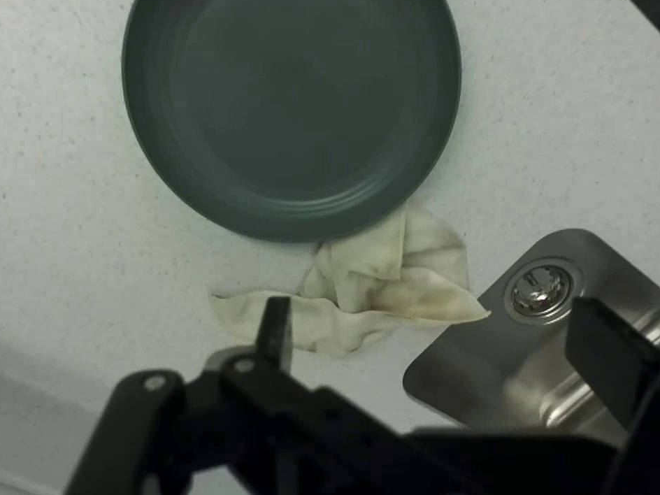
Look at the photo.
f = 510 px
distance between the surface at (574,154) and the sink located at (472,373): 268 mm
the sink located at (472,373) vs the surface at (591,184) depth delta: 113 mm
point-to-point distance the surface at (635,432)–the surface at (101,26): 422 mm
lens-to-surface at (101,26) distance: 385 mm
depth to the surface at (574,154): 460 mm
measured depth of the surface at (161,293): 495 mm
depth reading for the surface at (635,432): 87 mm
